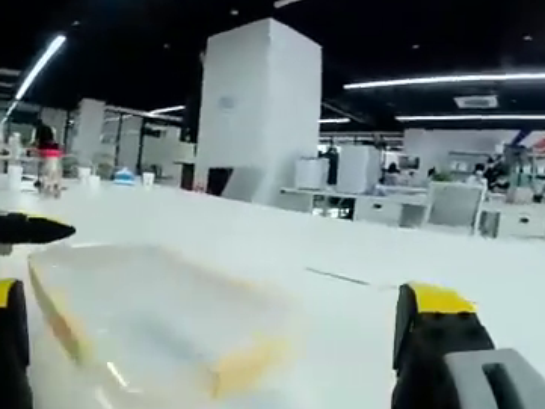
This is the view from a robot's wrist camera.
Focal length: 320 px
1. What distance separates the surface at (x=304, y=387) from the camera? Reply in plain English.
Maybe 22.3 centimetres.
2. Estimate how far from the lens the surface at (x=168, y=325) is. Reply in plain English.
I'd say 29.1 centimetres.
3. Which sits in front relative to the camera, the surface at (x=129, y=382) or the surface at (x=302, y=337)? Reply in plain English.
Closer: the surface at (x=129, y=382)
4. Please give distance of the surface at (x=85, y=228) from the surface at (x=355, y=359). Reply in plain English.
Best guess: 54.0 centimetres.
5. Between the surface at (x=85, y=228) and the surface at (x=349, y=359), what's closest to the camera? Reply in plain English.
The surface at (x=349, y=359), it seems.
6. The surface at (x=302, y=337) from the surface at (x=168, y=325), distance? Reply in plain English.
My estimate is 13.2 centimetres.
